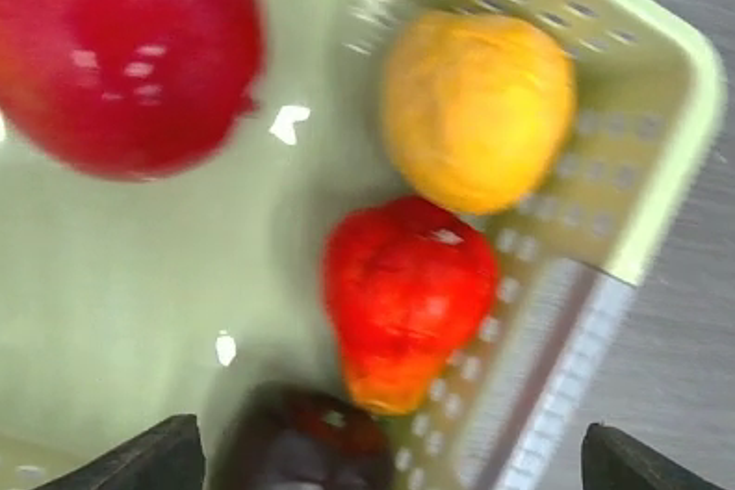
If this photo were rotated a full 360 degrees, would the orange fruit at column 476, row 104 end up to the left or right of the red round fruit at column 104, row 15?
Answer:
right
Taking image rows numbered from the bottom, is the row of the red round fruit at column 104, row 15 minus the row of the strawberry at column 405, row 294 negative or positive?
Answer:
positive
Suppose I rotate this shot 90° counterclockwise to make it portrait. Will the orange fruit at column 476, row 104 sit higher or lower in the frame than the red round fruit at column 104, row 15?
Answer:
higher
